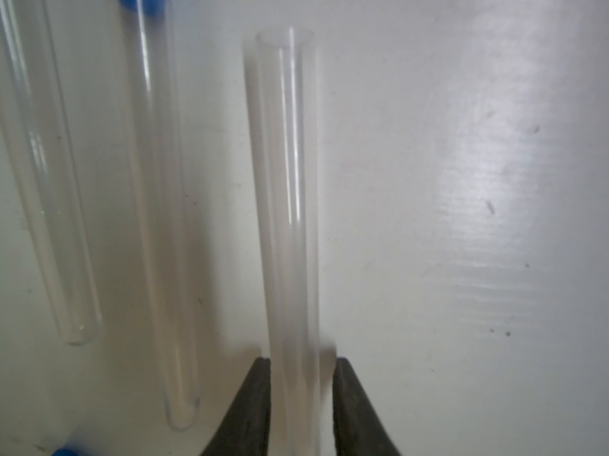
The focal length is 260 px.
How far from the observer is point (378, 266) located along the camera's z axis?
0.287 ft

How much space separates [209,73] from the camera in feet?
0.249

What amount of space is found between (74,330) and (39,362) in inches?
1.21

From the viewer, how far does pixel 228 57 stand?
74 mm

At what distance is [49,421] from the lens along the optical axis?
0.433 feet

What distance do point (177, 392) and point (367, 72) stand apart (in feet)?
0.464

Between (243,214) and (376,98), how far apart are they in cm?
5.3

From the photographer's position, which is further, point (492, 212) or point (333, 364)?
point (333, 364)

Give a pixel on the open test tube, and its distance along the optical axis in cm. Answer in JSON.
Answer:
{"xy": [288, 198], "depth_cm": 8.4}

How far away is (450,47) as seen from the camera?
0.222 ft

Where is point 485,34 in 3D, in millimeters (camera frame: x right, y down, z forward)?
(47, -47, 66)

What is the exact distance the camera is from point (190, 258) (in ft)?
0.311

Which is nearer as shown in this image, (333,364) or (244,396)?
(244,396)

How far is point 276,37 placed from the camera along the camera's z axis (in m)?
0.071

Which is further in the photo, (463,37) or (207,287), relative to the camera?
(207,287)

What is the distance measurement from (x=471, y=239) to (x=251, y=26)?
0.089 metres

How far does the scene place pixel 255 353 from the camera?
0.343 ft

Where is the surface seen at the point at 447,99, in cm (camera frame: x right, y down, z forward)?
(4.0, -3.3, 7.1)
